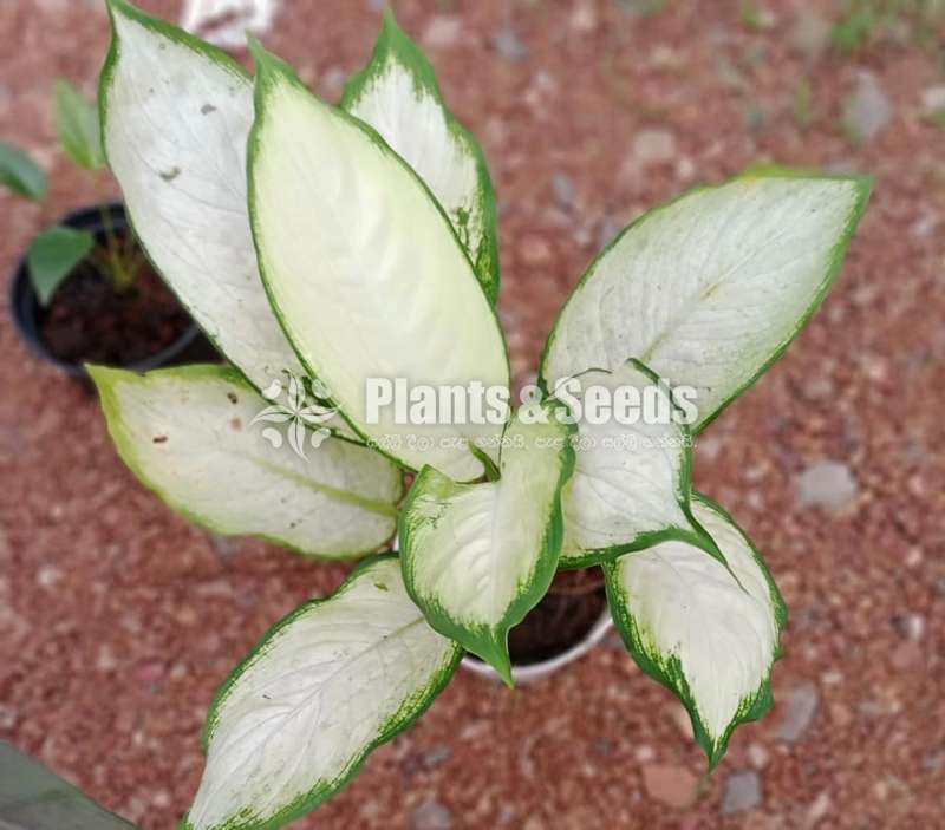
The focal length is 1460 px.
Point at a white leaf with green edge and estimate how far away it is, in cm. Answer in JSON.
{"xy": [366, 270], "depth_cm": 62.6}
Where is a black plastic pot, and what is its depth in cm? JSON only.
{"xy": [33, 307], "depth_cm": 99.6}
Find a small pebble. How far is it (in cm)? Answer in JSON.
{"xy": [867, 109], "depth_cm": 112.6}
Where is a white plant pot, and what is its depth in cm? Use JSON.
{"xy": [547, 664], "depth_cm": 82.0}
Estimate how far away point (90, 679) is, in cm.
91.7
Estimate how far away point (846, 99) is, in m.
1.134
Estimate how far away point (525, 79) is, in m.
1.156
